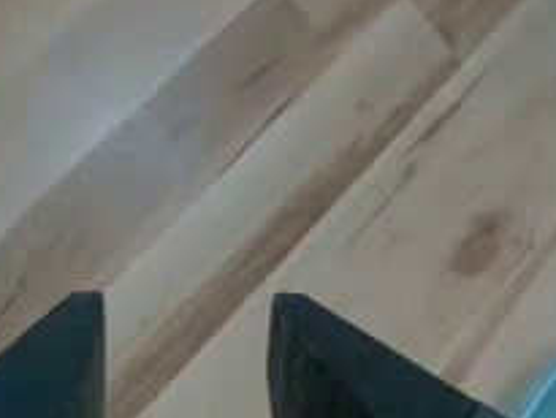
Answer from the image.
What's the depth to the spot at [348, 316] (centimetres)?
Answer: about 39.1 cm
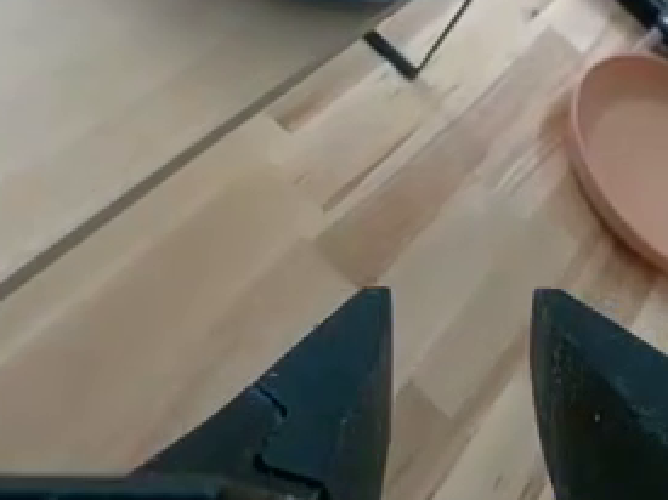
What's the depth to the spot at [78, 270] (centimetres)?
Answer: about 37.1 cm
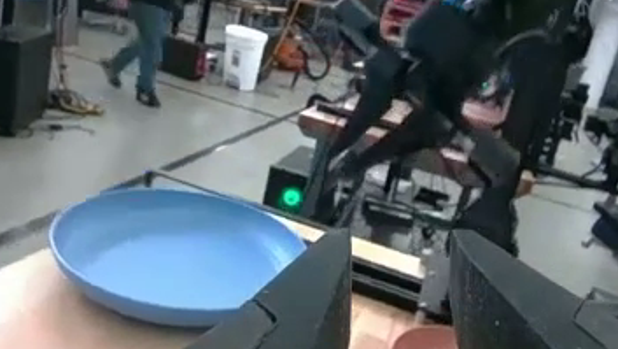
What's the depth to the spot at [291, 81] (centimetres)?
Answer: about 643.5 cm
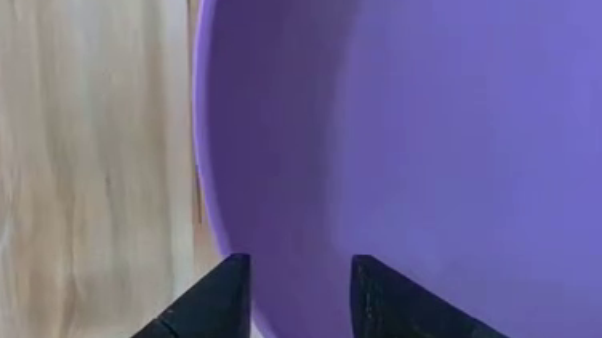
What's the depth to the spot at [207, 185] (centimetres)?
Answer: about 11.6 cm
